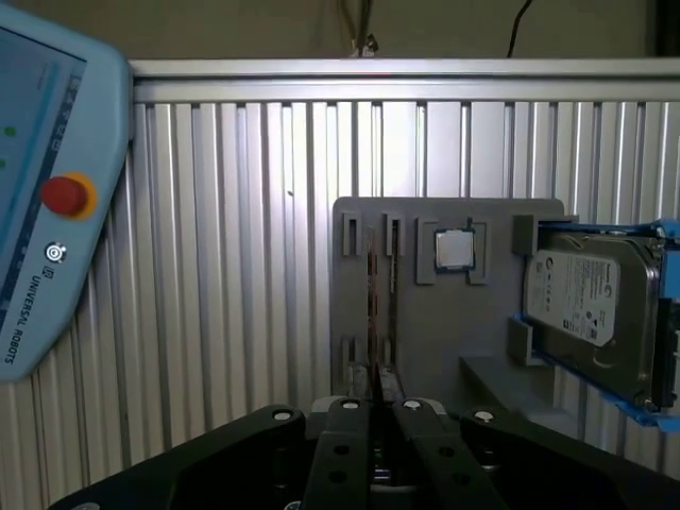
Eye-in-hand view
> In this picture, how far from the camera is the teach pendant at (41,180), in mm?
About 336 millimetres.
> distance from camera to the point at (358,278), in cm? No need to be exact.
37 centimetres or so.
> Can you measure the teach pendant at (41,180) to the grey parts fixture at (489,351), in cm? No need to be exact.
Around 41 centimetres, point to point.
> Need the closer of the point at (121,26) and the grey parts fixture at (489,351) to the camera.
The grey parts fixture at (489,351) is closer to the camera.
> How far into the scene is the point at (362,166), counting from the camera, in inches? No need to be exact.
Roughly 15 inches.
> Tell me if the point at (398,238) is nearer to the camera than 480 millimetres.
Yes.
